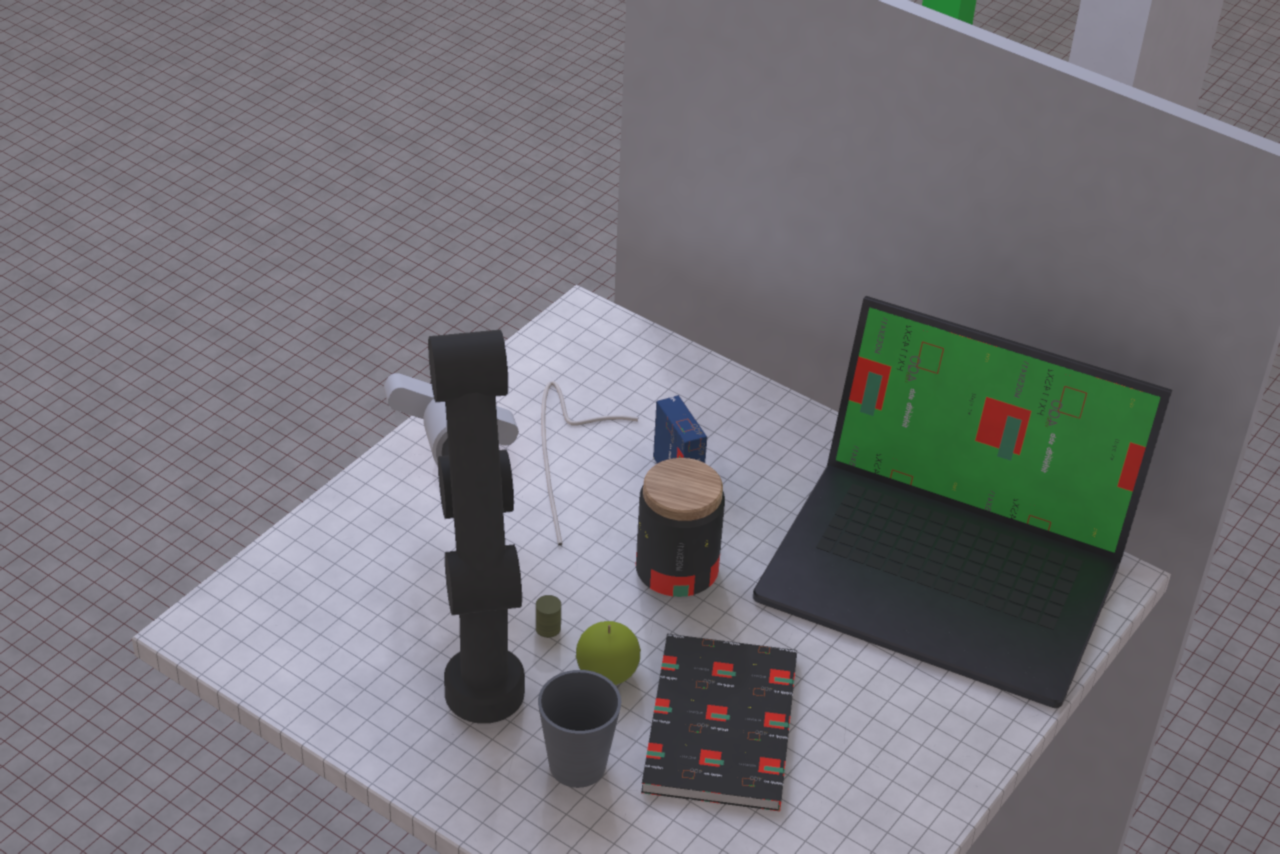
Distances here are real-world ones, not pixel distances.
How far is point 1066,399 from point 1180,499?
0.220 m

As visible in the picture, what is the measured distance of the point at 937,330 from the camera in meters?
2.264

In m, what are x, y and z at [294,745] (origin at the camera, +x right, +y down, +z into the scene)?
(-0.335, 0.309, 2.074)

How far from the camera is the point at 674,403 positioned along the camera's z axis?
2.333m

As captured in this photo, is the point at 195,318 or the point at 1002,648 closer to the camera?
the point at 1002,648

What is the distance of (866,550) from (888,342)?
0.735 feet

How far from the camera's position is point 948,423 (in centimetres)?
230.0

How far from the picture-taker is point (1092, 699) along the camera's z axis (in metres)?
2.610

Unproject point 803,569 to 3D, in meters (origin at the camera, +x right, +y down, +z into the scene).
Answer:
(0.173, 0.150, 2.255)

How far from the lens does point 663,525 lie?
2.163m

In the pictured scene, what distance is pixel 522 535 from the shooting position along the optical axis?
2293mm

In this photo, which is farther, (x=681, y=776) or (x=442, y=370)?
(x=681, y=776)

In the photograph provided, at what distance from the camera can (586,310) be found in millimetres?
2585

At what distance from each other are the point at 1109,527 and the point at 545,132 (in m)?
2.430

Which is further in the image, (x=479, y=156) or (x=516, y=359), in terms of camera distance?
(x=479, y=156)

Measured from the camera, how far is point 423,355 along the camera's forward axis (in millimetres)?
3927

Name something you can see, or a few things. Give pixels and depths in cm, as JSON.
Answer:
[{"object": "jar", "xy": [680, 527], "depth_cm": 215.9}, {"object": "cylinder", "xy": [548, 616], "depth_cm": 216.3}]

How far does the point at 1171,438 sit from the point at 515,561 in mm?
773
